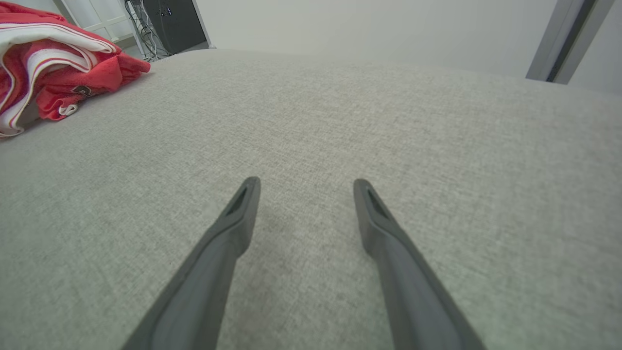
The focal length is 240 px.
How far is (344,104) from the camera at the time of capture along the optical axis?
19.0 centimetres

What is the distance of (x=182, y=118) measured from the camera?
0.675 feet

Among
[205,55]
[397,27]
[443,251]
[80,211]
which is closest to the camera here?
[443,251]

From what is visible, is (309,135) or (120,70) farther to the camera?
(120,70)

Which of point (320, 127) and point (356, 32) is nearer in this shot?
point (320, 127)

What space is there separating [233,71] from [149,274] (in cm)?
25.4

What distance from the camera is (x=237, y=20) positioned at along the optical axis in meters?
0.763

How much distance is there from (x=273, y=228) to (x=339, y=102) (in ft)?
0.403

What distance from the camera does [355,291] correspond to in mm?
86

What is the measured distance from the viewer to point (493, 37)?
41.2 centimetres

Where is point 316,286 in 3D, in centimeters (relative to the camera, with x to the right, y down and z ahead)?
(0.2, 4.3, 9.0)

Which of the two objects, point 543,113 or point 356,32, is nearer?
point 543,113

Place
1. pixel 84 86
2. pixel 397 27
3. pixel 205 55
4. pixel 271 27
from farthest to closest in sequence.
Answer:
pixel 271 27 → pixel 397 27 → pixel 205 55 → pixel 84 86

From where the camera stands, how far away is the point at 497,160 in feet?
0.408

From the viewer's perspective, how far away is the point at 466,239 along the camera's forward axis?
9.5 cm

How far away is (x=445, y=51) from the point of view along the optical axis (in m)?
0.472

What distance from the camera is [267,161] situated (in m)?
0.148

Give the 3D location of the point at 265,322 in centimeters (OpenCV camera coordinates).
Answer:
(-1.6, 5.3, 8.3)

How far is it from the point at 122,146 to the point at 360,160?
18.2cm

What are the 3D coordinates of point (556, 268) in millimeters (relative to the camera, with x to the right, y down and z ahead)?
(90, 35, 82)

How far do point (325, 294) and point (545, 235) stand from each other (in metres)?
0.091

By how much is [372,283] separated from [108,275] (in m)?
0.115

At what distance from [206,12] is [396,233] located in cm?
103.3
